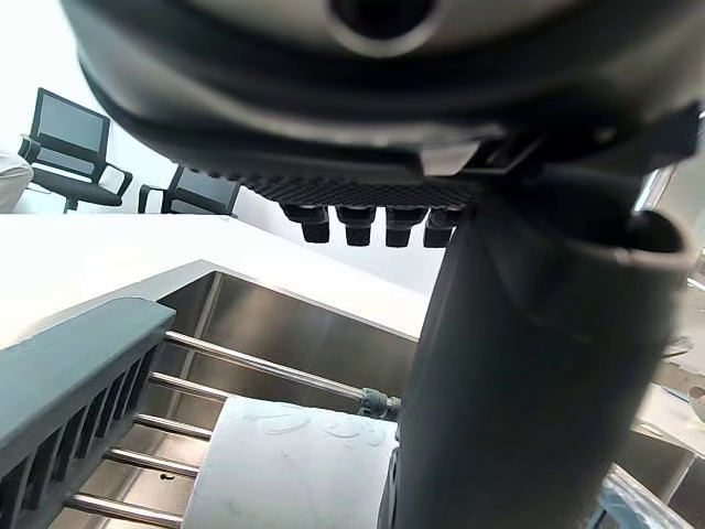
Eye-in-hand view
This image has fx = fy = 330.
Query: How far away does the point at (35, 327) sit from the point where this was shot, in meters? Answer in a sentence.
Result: The estimated depth of the point at (35, 327) from the camera is 0.174 m.
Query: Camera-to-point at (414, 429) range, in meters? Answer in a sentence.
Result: The distance from the camera to the point at (414, 429) is 0.074 m.
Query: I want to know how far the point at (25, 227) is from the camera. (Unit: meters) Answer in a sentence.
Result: The distance from the camera to the point at (25, 227) is 0.305 m.
